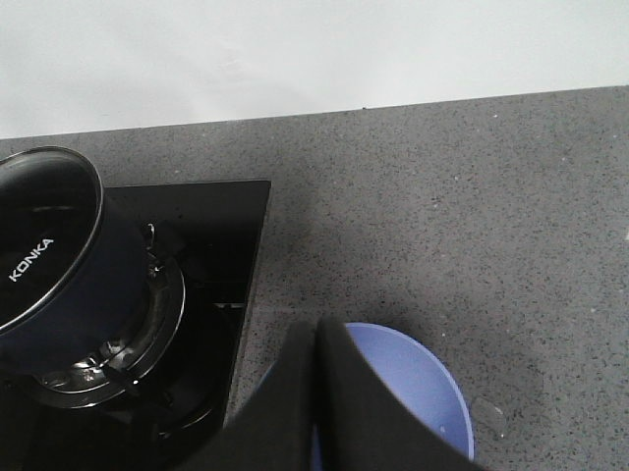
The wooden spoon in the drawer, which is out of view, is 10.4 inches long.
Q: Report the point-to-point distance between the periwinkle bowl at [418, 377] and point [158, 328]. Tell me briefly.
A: Roughly 24.7 centimetres.
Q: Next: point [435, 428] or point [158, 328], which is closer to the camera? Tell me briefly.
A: The nearer one is point [435, 428].
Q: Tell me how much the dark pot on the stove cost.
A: I can't tell what the pot cost from a photo.
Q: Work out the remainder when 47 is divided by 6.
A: 5
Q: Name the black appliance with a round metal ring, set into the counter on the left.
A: A gas stove
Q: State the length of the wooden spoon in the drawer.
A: 10.4 inches
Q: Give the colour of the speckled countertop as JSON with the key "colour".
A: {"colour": "grey"}
